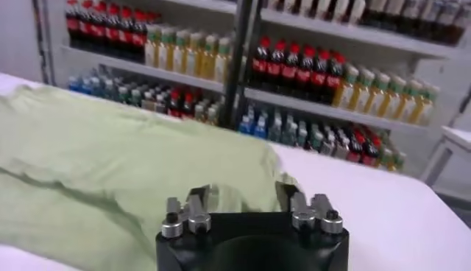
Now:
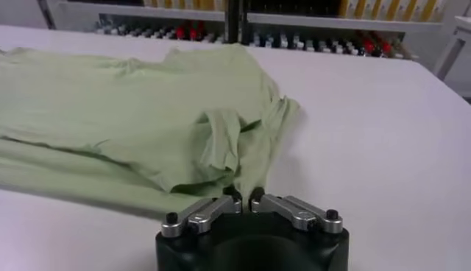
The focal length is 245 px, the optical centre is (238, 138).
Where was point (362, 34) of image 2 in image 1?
[353, 125]
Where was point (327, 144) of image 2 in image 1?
out of view
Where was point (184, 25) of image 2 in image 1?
[181, 88]
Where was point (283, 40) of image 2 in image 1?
[277, 118]
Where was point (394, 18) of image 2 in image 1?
[384, 116]
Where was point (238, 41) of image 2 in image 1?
[233, 112]
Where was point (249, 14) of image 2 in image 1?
[246, 89]
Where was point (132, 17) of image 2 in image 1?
[132, 73]
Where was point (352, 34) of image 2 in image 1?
[343, 122]
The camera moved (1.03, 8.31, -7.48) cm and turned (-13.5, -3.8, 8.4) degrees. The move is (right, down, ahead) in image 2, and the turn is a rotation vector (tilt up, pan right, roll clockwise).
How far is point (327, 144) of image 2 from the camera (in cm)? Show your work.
In image 1: out of view, so can't triangulate
Depth ≈ 31.7 cm
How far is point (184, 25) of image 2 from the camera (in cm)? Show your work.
In image 1: (181, 88)
Lens distortion: small
Corrected for the turn = (181, 88) rotated by (13.5, 3.8, -8.4) degrees = (183, 34)
Parallax in y = 34 − 25 = 9 px, too small to triangulate
Depth ≈ 138.1 cm
